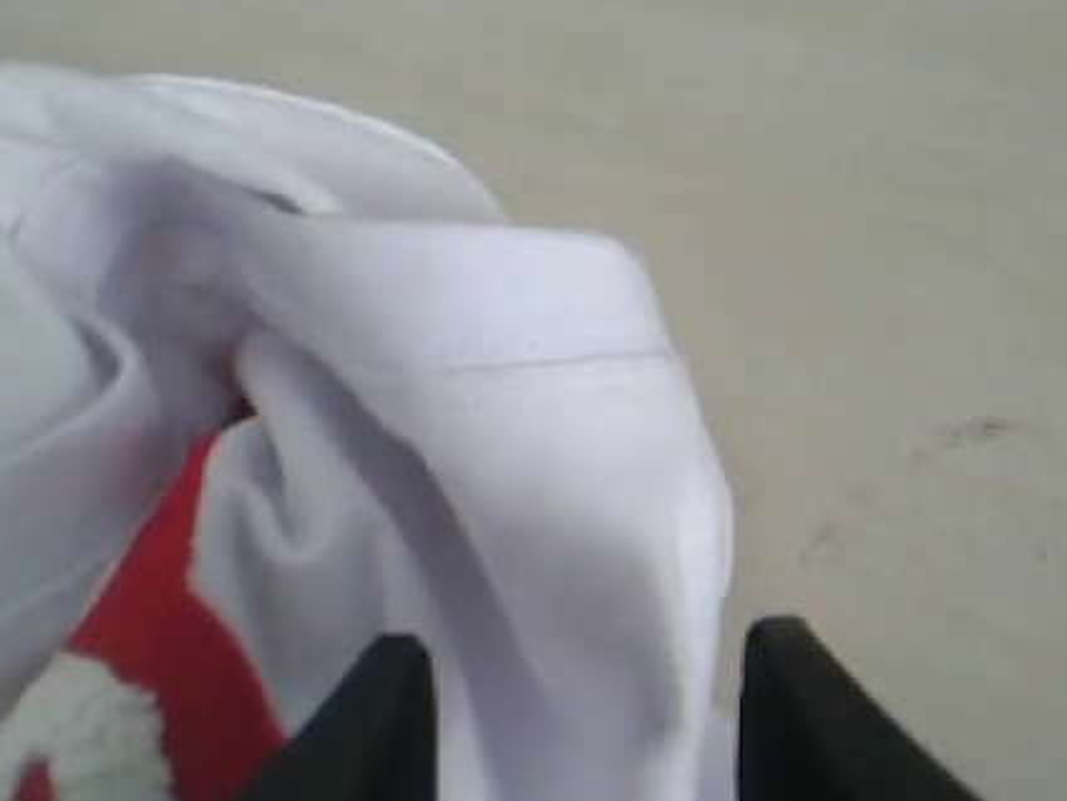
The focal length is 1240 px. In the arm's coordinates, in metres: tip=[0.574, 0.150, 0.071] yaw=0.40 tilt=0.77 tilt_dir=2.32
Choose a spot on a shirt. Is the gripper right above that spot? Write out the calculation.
Shirt: pixel (459, 409)
Spot straight below the gripper: (646, 749)
Offset right in the image: about -0.017 m
Offset up in the image: about 0.035 m
Image right, in the arm's axes = (cos(yaw), sin(yaw)) = (cos(0.40), sin(0.40)) = (0.921, 0.389)
Image up, in the arm's axes = (-sin(yaw), cos(yaw)) = (-0.389, 0.921)
Move = offset right * image right + offset up * image up = -0.017 * (0.921, 0.389) + 0.035 * (-0.389, 0.921) = (-0.029, 0.026) m
Goal = tip + move = (0.574, 0.150) + (-0.029, 0.026) = (0.545, 0.176) m
Length of the move = sqrt((-0.029)^2 + 0.026^2) = 0.039 m
Lined up (within 0.02 m)? 0.039 >= 0.02, so no
